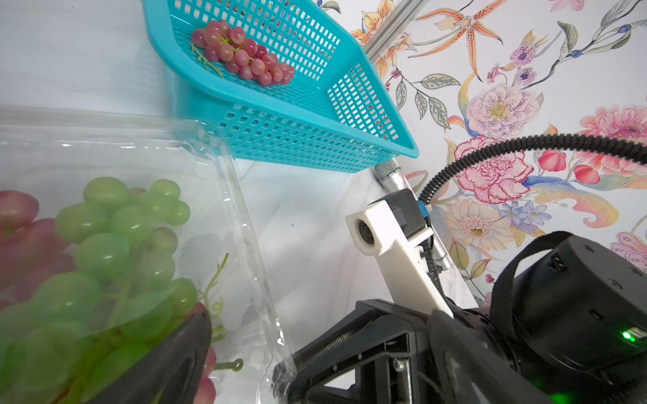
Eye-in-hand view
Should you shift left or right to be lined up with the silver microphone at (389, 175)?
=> Right.
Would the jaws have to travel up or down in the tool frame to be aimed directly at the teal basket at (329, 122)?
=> Up.
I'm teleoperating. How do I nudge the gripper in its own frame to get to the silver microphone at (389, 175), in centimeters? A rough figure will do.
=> Right: 13 cm, down: 7 cm and forward: 33 cm.
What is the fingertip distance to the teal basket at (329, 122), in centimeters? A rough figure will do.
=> 15 cm.
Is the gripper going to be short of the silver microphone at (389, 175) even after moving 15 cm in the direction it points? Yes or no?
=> Yes.
